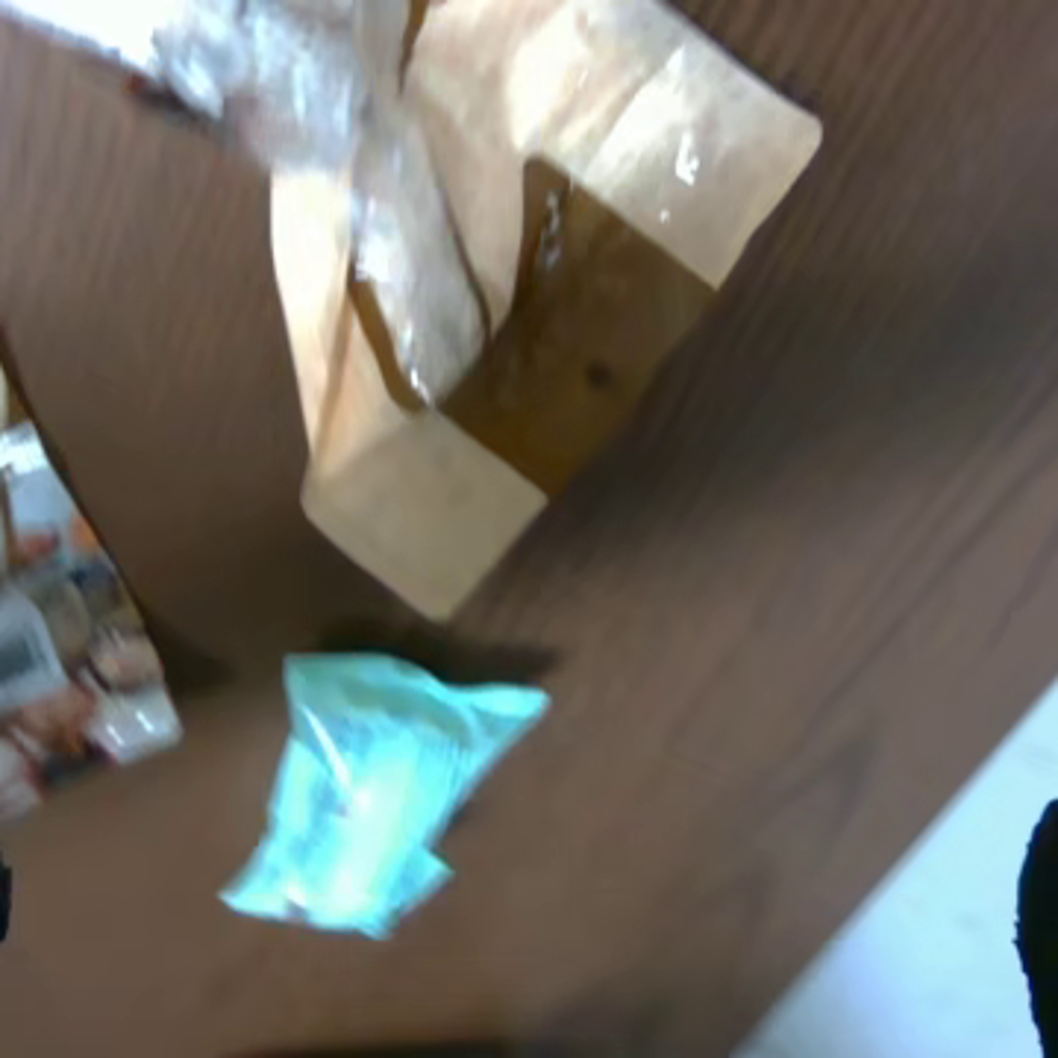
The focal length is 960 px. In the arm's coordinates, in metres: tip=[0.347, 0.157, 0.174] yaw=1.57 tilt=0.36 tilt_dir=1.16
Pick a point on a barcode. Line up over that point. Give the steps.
Barcode: pixel (13, 656)
Going straight down, the gripper lands at: (216, 270)
Offset right in the image ≈ -0.070 m
Offset up in the image ≈ -0.101 m
Image right, in the arm's axes = (cos(yaw), sin(yaw)) = (cos(1.57), sin(1.57)) = (0.001, 1.000)
Image up, in the arm's axes = (-sin(yaw), cos(yaw)) = (-1.000, 0.001)
Move = offset right · image right + offset up · image up = -0.070 · (0.001, 1.000) + (-0.101) · (-1.000, 0.001) = (0.101, -0.070) m
Goal = tip + move = (0.347, 0.157) + (0.101, -0.070) = (0.448, 0.087) m
Length of the move = √(0.101² + (-0.070)²) = 0.123 m
Lined up to begin with (within 0.02 m)? 0.123 ≥ 0.02, so no
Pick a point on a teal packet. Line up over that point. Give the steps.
Teal packet: pixel (404, 736)
Going straight down, the gripper lands at: (216, 270)
Offset right in the image ≈ 0.037 m
Offset up in the image ≈ -0.143 m
Image right, in the arm's axes = (cos(yaw), sin(yaw)) = (cos(1.57), sin(1.57)) = (0.001, 1.000)
Image up, in the arm's axes = (-sin(yaw), cos(yaw)) = (-1.000, 0.001)
Move = offset right · image right + offset up · image up = 0.037 · (0.001, 1.000) + (-0.143) · (-1.000, 0.001) = (0.143, 0.037) m
Goal = tip + move = (0.347, 0.157) + (0.143, 0.037) = (0.490, 0.194) m
Length of the move = √(0.143² + 0.037²) = 0.148 m
Lined up to begin with (within 0.02 m)? 0.148 ≥ 0.02, so no
